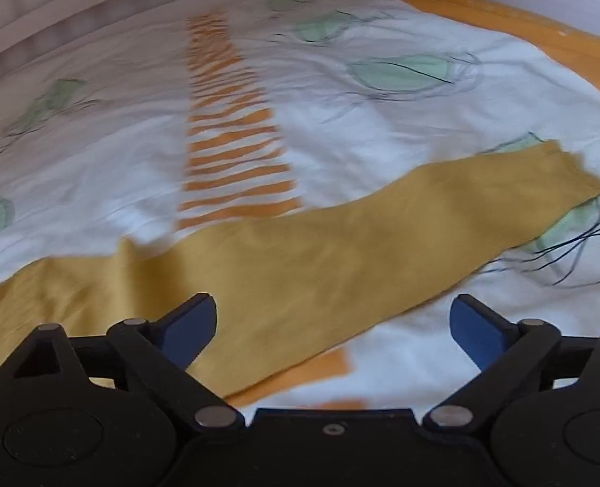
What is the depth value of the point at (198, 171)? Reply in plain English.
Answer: The camera sees the point at (198, 171) at a depth of 13.9 inches.
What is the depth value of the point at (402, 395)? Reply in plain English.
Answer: The camera sees the point at (402, 395) at a depth of 6.3 inches.
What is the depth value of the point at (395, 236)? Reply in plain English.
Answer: The camera sees the point at (395, 236) at a depth of 9.2 inches.
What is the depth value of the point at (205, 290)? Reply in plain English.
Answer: The camera sees the point at (205, 290) at a depth of 9.2 inches.
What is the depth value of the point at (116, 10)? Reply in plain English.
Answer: The camera sees the point at (116, 10) at a depth of 33.4 inches.
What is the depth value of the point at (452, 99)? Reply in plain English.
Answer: The camera sees the point at (452, 99) at a depth of 13.9 inches.
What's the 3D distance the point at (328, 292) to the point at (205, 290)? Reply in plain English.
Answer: As the crow flies, the point at (328, 292) to the point at (205, 290) is 2.9 inches.
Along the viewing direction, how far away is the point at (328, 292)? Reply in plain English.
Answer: The point at (328, 292) has a depth from the camera of 8.4 inches.
